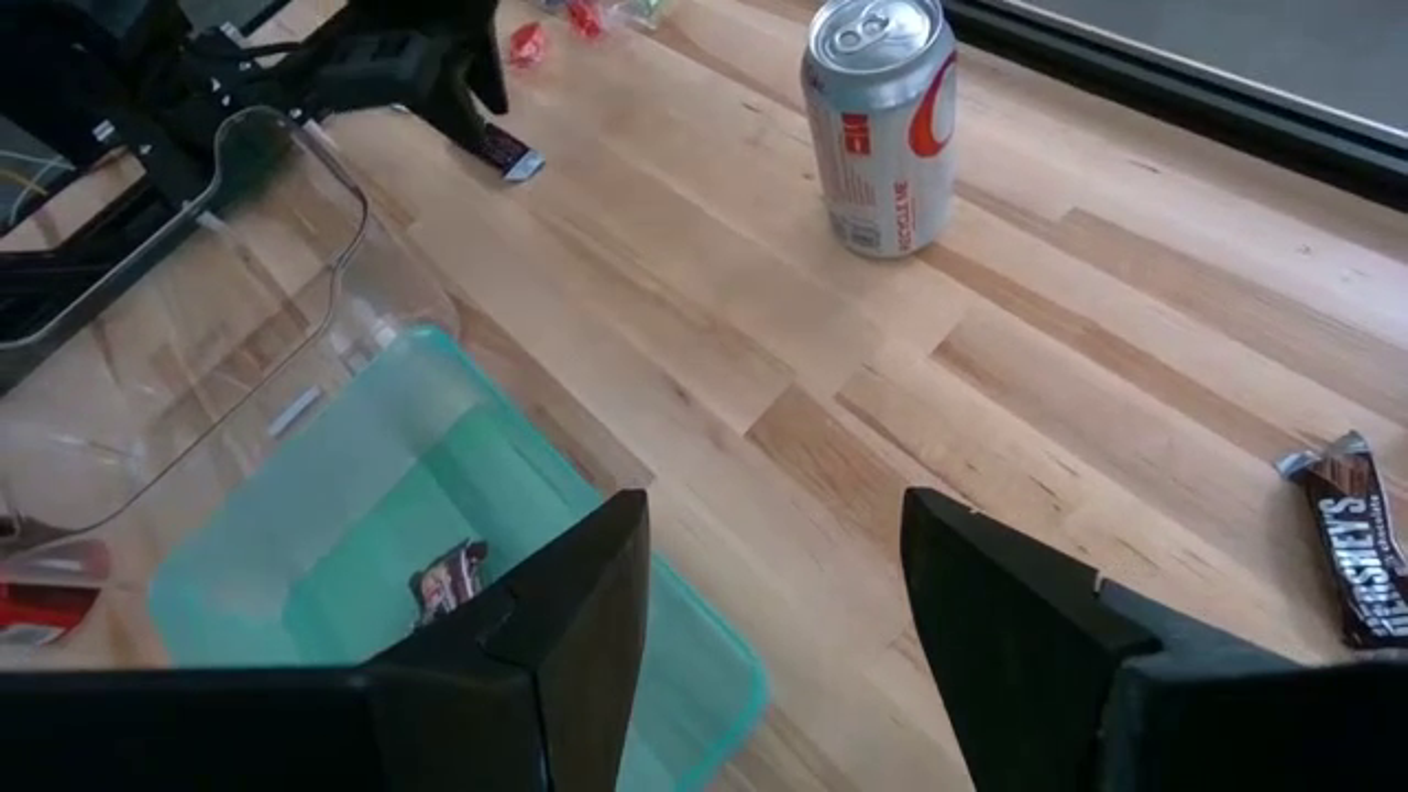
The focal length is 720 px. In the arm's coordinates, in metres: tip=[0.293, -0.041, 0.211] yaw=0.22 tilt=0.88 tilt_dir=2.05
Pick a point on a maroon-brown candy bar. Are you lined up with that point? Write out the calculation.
Maroon-brown candy bar: pixel (1336, 474)
Spot straight below the gripper: (902, 673)
Error right in the image: about 0.177 m
Error up in the image: about 0.067 m
Image right, in the arm's axes = (cos(yaw), sin(yaw)) = (cos(0.22), sin(0.22)) = (0.976, 0.218)
Image up, in the arm's axes = (-sin(yaw), cos(yaw)) = (-0.218, 0.976)
Move = error right * image right + error up * image up = 0.177 * (0.976, 0.218) + 0.067 * (-0.218, 0.976) = (0.158, 0.104) m
New position = tip + move = (0.293, -0.041) + (0.158, 0.104) = (0.451, 0.063) m
Distance to move = sqrt(0.158^2 + 0.104^2) = 0.189 m
Lined up (within 0.02 m)? 0.189 >= 0.02, so no
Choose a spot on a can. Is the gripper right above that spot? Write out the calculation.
Can: pixel (883, 53)
Spot straight below the gripper: (902, 673)
Error right in the image: about 0.028 m, ignoring height (the point only appears left of the landing spot because of the viewpoint)
Error up in the image: about 0.217 m
Image right, in the arm's axes = (cos(yaw), sin(yaw)) = (cos(0.22), sin(0.22)) = (0.976, 0.218)
Image up, in the arm's axes = (-sin(yaw), cos(yaw)) = (-0.218, 0.976)
Move = error right * image right + error up * image up = 0.028 * (0.976, 0.218) + 0.217 * (-0.218, 0.976) = (-0.020, 0.218) m
New position = tip + move = (0.293, -0.041) + (-0.020, 0.218) = (0.273, 0.177) m
Distance to move = sqrt((-0.020)^2 + 0.218^2) = 0.219 m
Lined up (within 0.02 m)? 0.219 >= 0.02, so no
